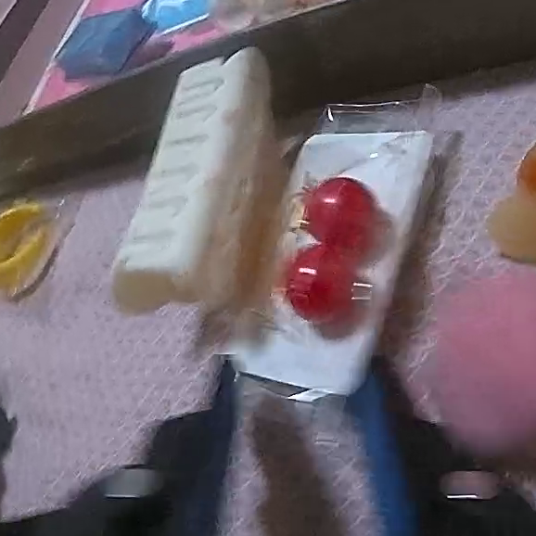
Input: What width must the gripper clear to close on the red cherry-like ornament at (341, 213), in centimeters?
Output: 1.7 centimeters or so.
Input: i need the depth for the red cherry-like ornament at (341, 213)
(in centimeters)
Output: 12.5 centimeters, roughly.
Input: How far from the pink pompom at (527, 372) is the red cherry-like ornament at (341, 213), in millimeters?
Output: Just about 53 millimeters.
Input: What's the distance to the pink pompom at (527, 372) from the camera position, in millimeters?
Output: I'd say 91 millimeters.
